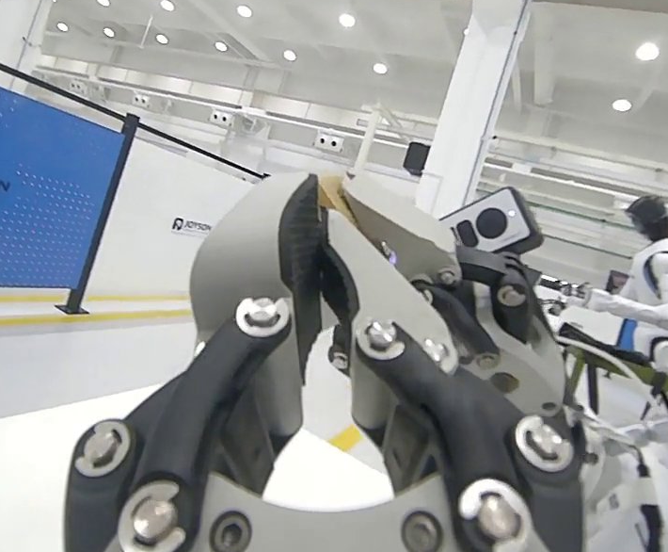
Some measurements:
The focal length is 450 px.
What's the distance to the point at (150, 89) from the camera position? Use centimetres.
Approximately 713.8 centimetres

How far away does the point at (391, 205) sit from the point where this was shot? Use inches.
Approximately 7.6 inches

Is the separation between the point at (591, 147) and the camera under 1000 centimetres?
Yep

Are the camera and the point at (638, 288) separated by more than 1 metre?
Yep

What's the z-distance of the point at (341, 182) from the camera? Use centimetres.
Approximately 17.2 centimetres

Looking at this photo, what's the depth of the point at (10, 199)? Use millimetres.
Approximately 1924 millimetres

